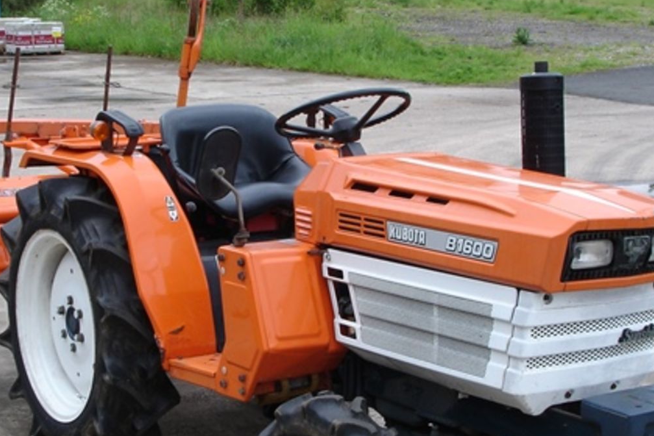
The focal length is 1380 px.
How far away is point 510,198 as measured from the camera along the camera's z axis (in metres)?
3.94

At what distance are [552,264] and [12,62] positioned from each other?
20694mm

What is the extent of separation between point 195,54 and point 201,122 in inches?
38.1

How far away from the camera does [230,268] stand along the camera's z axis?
4.33 metres

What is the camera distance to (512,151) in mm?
13350

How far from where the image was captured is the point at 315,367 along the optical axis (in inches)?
173

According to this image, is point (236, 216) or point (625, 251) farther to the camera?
point (236, 216)

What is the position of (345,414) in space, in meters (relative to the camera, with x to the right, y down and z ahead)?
(0.05, 0.56, 3.91)

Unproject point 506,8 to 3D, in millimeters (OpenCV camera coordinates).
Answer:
(4496, -5261, 35161)

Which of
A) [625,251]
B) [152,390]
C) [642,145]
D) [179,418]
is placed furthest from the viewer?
[642,145]

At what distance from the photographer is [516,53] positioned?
920 inches

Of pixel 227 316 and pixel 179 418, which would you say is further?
pixel 179 418

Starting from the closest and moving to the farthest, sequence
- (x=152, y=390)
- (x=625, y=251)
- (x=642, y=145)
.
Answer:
1. (x=625, y=251)
2. (x=152, y=390)
3. (x=642, y=145)

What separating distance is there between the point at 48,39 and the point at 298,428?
2169cm

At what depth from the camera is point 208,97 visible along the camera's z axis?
18149 mm

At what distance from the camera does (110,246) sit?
482 cm

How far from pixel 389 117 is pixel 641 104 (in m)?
12.6

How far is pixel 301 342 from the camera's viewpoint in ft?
13.9

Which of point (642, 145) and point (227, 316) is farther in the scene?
point (642, 145)

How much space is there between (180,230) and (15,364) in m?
1.33

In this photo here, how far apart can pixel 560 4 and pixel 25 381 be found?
3129cm

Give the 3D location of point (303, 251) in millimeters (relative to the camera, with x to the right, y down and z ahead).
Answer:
(-73, 103, 4304)

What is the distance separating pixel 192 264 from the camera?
482 cm
